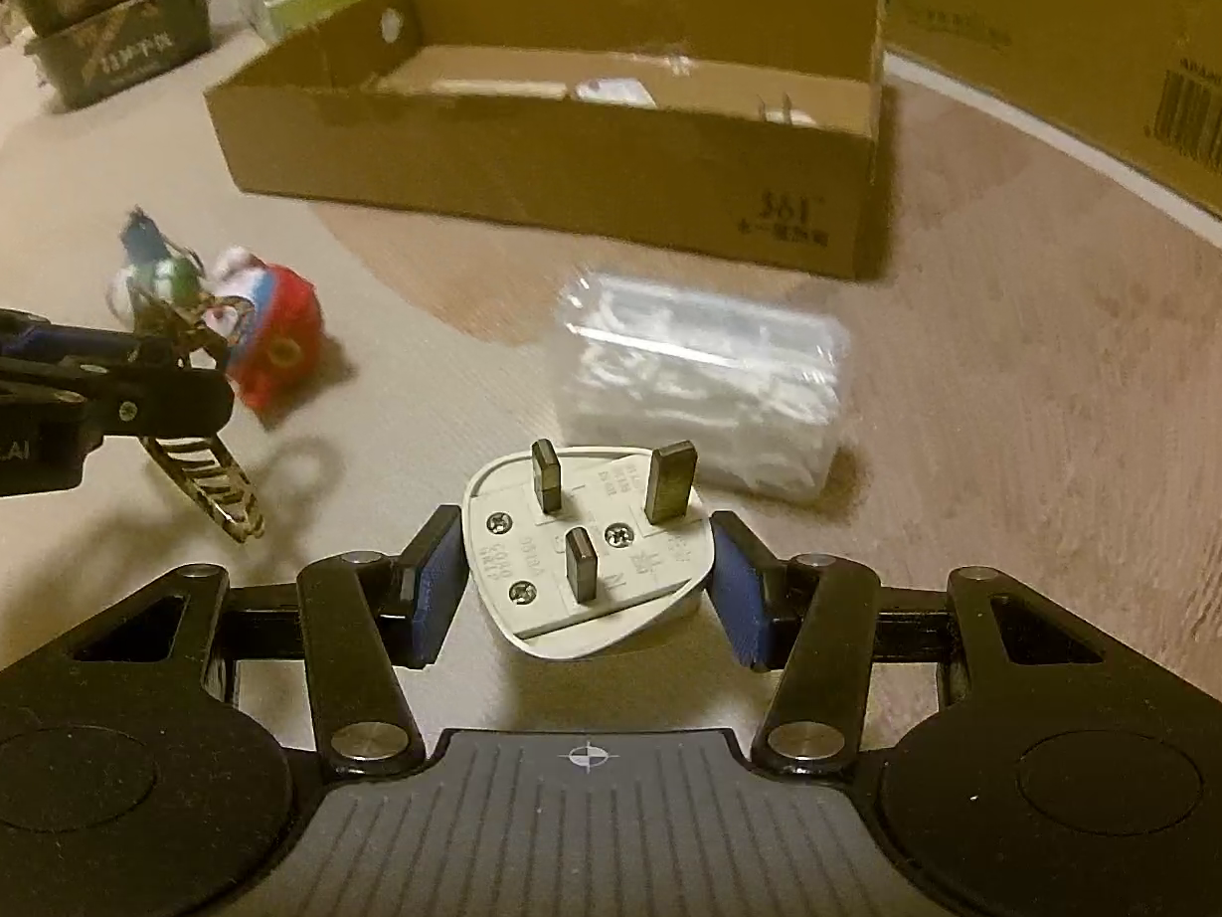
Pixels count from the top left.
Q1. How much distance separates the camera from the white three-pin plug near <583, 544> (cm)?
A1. Somewhere near 11.9 cm.

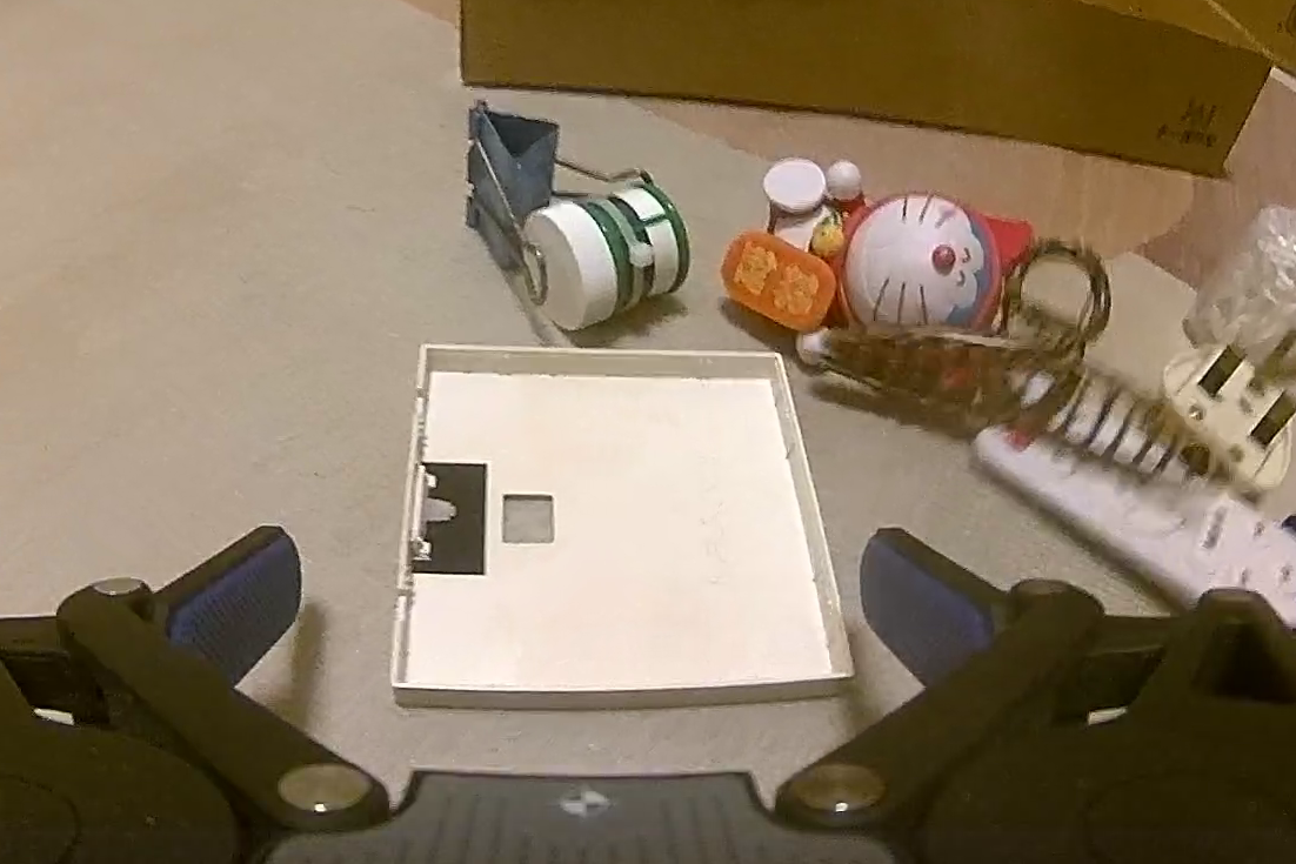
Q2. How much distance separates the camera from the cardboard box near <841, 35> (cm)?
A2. Somewhere near 28.6 cm.

